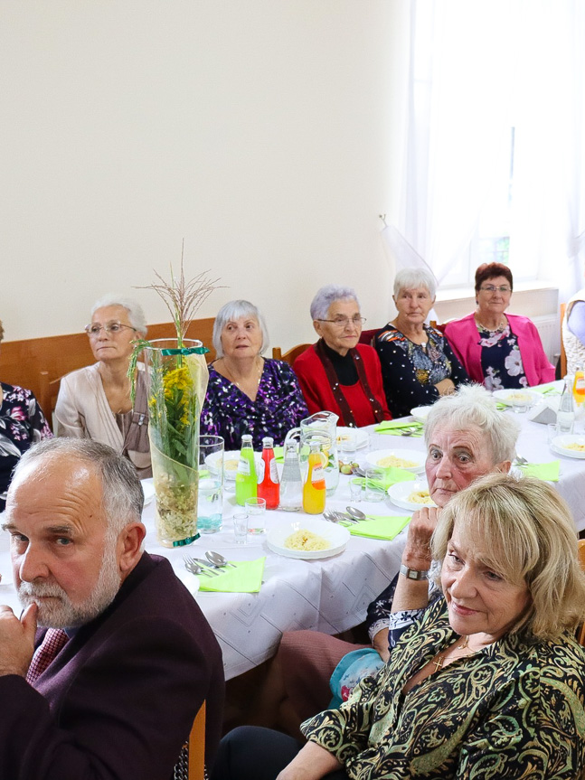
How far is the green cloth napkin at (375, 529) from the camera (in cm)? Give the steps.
Edges: (348, 527), (403, 528)
True size ≈ 15.5 cm
Size in the image = √((403 − 348)² + (528 − 527)²) = 55 px
Focal length ≈ 890 px
Distance = focal length × true size ÷ size in the image = 890 × 15.5 ÷ 55 = 250.8 cm
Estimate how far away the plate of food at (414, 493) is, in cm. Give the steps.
Edges: (388, 495), (430, 496)
True size ≈ 12.8 cm
Size in the image = √((430 − 388)² + (496 − 495)²) = 42 px
Distance = focal length × true size ÷ size in the image = 890 × 12.8 ÷ 42 = 271.2 cm
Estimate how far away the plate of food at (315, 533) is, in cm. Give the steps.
Edges: (267, 544), (350, 534)
True size ≈ 22.1 cm
Size in the image = √((350 − 267)² + (544 − 534)²) = 84 px
Distance = focal length × true size ÷ size in the image = 890 × 22.1 ÷ 84 = 234.2 cm
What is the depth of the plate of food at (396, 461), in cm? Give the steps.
Edges: (363, 458), (424, 463)
True size ≈ 21.0 cm
Size in the image = √((424 − 363)² + (463 − 458)²) = 61 px
Distance = focal length × true size ÷ size in the image = 890 × 21.0 ÷ 61 = 306.4 cm
